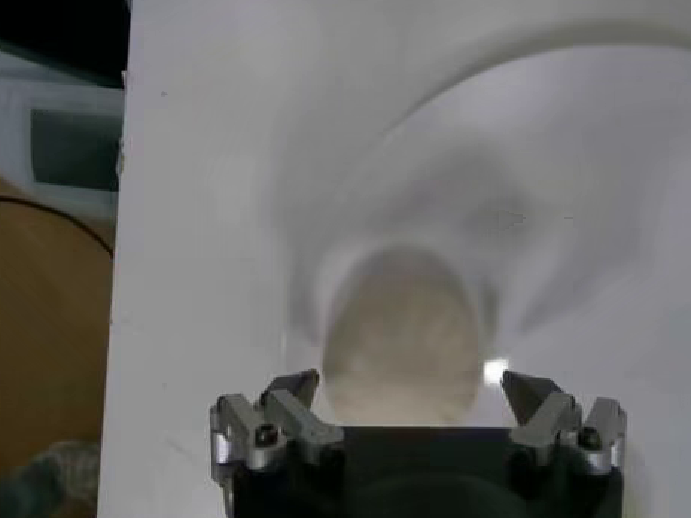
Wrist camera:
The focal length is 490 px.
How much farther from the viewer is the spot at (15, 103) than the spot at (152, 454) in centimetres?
57.9
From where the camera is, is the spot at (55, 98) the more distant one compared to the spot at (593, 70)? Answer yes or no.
Yes.
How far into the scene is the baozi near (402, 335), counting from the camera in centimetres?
25.8
